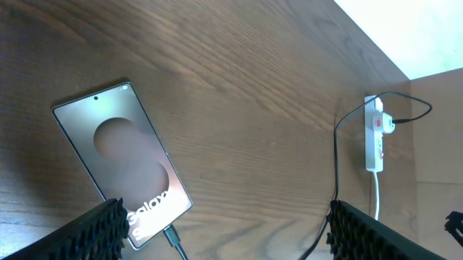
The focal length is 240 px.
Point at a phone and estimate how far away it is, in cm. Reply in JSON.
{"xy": [103, 121], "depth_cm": 23.2}
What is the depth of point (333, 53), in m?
0.57
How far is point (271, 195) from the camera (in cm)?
38.4
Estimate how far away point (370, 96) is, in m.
0.67
